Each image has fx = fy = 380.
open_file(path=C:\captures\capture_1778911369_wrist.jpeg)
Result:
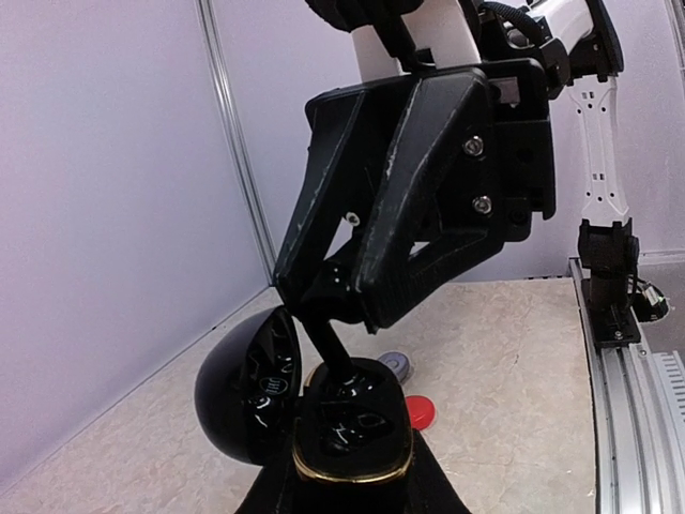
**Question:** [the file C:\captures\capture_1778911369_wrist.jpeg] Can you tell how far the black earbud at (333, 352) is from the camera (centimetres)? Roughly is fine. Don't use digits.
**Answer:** Nine centimetres.

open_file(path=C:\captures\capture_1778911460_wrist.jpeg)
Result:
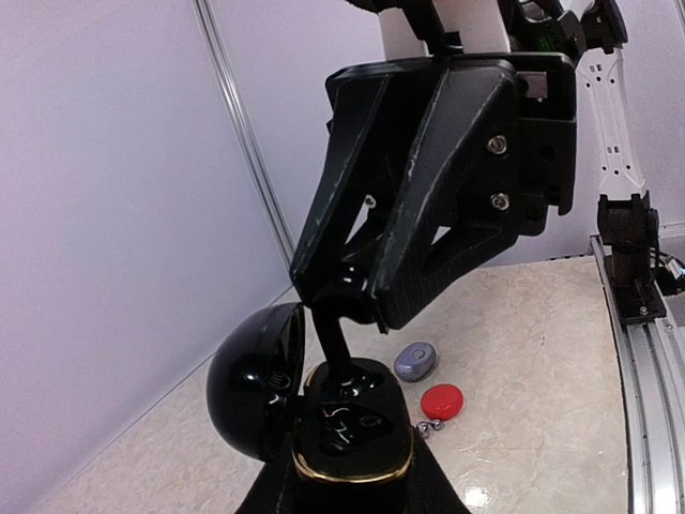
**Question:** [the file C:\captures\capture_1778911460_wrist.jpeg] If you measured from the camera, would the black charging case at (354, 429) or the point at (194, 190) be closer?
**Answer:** The black charging case at (354, 429).

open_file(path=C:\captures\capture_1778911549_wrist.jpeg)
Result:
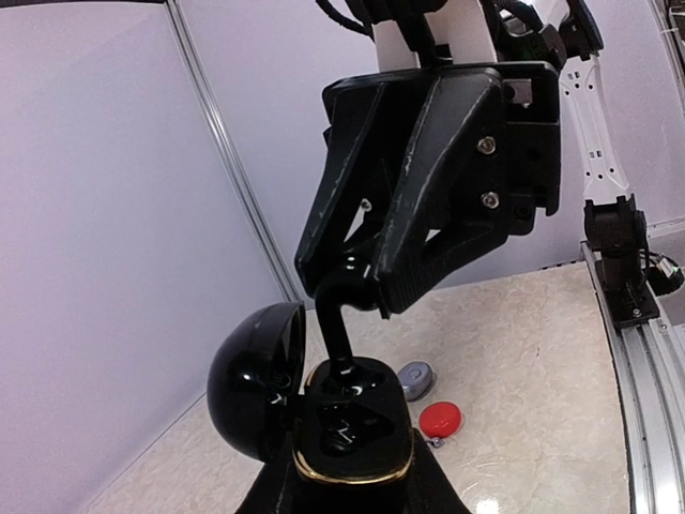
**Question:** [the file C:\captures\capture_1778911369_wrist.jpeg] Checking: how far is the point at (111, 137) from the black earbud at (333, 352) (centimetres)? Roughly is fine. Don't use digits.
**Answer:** Seventy-three centimetres.

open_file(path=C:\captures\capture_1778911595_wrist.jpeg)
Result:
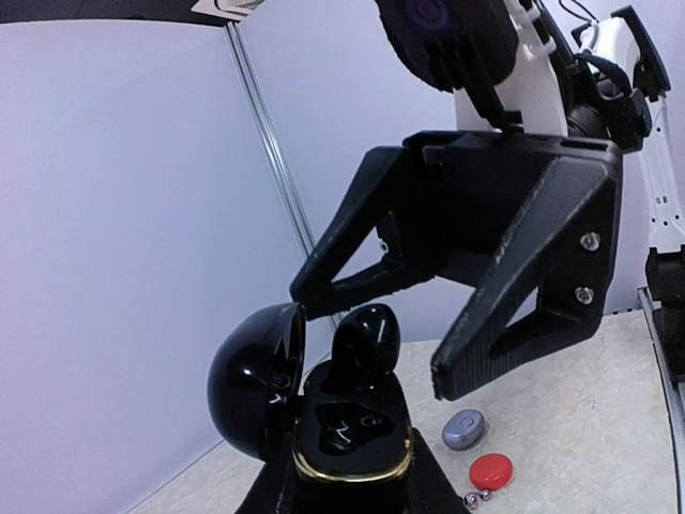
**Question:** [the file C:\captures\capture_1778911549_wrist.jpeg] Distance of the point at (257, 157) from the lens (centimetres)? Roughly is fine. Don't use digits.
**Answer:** Ninety-one centimetres.

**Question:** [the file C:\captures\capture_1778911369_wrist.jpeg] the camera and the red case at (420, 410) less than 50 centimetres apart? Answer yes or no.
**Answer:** Yes.

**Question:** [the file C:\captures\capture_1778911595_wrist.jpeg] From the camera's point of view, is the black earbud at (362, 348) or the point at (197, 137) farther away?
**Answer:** The point at (197, 137).

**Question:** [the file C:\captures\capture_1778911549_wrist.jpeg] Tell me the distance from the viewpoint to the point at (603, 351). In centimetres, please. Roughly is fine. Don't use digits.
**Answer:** Thirty-eight centimetres.

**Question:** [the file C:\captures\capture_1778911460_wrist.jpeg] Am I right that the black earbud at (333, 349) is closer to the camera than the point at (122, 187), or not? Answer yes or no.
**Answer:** Yes.

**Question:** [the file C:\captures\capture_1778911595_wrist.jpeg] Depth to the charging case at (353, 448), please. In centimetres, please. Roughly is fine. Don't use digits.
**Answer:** Seven centimetres.

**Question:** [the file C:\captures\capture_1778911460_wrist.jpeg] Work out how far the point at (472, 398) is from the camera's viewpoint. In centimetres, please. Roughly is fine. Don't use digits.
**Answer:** Forty centimetres.

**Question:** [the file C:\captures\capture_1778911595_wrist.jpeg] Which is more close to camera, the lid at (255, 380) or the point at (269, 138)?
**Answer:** The lid at (255, 380).

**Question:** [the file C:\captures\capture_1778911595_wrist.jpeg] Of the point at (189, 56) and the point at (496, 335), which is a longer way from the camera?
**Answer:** The point at (189, 56).

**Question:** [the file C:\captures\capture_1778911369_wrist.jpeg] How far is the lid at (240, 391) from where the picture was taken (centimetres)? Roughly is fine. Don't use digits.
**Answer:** Eight centimetres.

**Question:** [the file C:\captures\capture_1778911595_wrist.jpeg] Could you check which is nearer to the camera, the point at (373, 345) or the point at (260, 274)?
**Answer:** The point at (373, 345).

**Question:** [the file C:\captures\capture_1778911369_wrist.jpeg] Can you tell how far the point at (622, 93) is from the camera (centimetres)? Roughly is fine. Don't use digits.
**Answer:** Fifty-two centimetres.

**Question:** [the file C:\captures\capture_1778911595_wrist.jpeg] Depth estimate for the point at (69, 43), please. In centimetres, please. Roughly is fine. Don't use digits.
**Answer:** Fifty-three centimetres.

